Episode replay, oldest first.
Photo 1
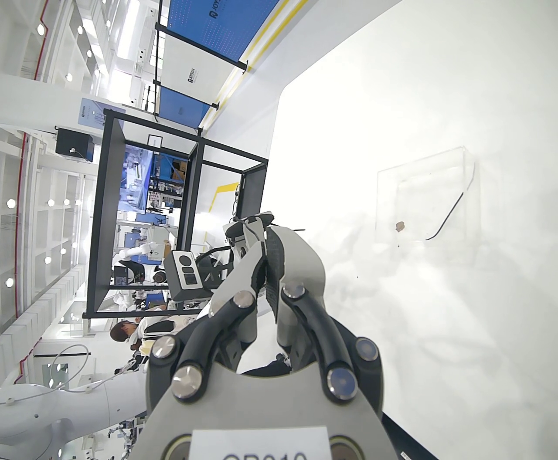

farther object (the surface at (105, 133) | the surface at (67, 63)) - The surface at (67, 63).
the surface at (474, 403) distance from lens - 0.6 feet.
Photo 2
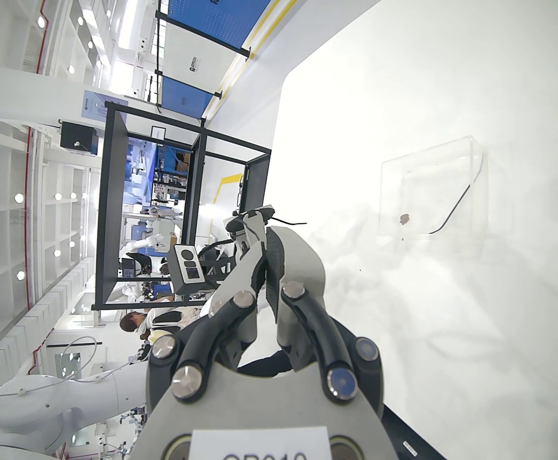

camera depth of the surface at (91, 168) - 14.7 feet.
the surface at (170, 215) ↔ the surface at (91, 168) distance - 7.3 feet.
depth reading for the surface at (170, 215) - 14.0 feet.
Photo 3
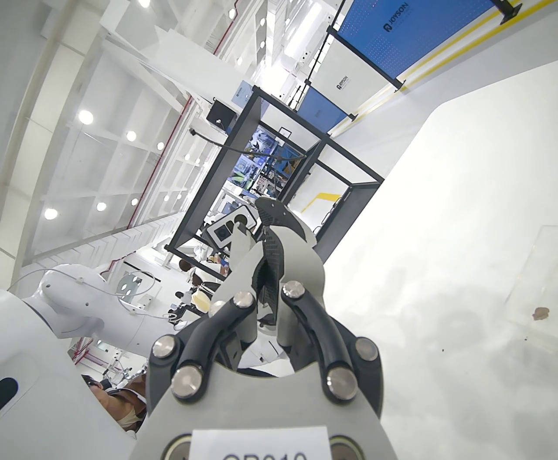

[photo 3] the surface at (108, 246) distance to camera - 13.2 feet.
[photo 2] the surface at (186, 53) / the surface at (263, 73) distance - 5.2 feet.
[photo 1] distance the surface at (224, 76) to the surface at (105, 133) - 11.2 feet.
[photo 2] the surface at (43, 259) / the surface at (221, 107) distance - 15.0 feet.
